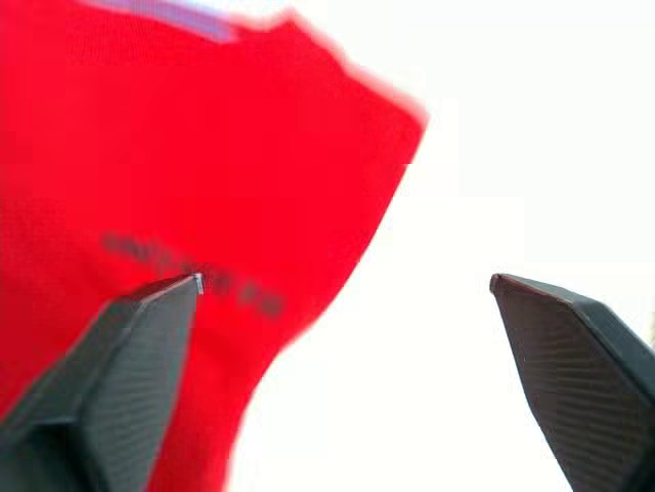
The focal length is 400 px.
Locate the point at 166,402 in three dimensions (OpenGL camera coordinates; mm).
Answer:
(-32, -32, -79)

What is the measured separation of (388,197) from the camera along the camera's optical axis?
152 millimetres

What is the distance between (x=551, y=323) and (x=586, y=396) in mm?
14

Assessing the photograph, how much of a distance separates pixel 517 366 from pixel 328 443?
0.07 metres

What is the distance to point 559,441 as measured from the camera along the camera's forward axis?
7.3cm

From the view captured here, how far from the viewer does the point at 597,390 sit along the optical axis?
0.06 m

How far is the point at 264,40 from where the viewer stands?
0.16 metres

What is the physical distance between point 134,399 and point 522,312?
0.08m

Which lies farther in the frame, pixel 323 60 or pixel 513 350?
pixel 323 60

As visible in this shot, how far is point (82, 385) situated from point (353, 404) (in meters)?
0.10

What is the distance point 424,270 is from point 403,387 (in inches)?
1.81

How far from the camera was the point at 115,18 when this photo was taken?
14.6 cm

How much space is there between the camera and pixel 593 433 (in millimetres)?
65

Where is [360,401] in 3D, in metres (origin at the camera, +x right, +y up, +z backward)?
(0.011, -0.055, -0.138)

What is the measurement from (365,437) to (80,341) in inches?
4.00

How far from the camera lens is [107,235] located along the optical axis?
11.5cm

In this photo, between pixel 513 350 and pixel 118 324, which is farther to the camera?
pixel 513 350

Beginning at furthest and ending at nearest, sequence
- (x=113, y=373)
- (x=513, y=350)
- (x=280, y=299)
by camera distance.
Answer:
(x=280, y=299) > (x=513, y=350) > (x=113, y=373)

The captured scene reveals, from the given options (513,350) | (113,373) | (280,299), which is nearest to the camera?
(113,373)

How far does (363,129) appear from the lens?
0.521 feet

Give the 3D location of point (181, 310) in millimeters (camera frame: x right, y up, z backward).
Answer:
(-32, -15, -89)

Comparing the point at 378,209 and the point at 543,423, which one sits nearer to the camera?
the point at 543,423

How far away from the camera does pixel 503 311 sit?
3.84 inches
